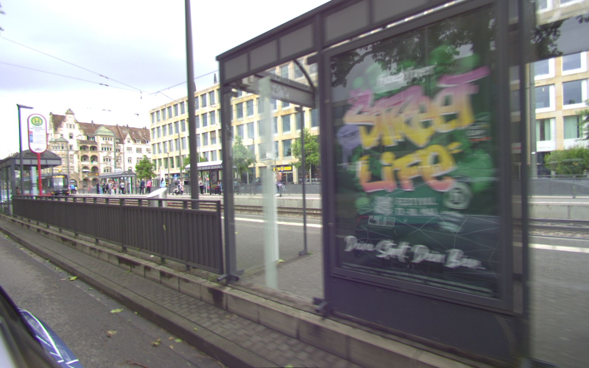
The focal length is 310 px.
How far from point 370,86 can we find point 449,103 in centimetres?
58

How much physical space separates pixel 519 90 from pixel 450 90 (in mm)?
376

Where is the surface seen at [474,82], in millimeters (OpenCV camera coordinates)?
(1128, -602, 1874)

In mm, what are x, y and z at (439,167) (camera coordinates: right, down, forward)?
(996, -98, 2034)

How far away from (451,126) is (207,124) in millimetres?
61431

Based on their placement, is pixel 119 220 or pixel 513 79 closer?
pixel 513 79

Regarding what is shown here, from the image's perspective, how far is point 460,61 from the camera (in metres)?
1.92

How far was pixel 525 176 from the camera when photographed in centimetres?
170

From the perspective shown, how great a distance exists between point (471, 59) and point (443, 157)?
0.60 meters

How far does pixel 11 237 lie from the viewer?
31.3 ft

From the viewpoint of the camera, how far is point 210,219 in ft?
30.3

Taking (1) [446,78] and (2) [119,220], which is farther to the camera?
(2) [119,220]

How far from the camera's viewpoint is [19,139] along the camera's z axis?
12700 millimetres

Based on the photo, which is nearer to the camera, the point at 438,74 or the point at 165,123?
the point at 438,74

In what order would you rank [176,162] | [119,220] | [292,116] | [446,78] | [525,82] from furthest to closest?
[176,162]
[119,220]
[292,116]
[446,78]
[525,82]

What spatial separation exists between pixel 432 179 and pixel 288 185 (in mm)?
20769

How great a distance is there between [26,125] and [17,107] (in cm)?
313

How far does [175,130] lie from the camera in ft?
226

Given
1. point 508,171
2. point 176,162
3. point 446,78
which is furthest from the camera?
point 176,162

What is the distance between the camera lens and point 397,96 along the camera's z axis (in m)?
2.19

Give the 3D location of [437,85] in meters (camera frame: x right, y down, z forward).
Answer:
(0.98, -0.63, 2.03)

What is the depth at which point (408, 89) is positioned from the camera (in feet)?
7.00

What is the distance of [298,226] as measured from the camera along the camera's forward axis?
23.6 feet
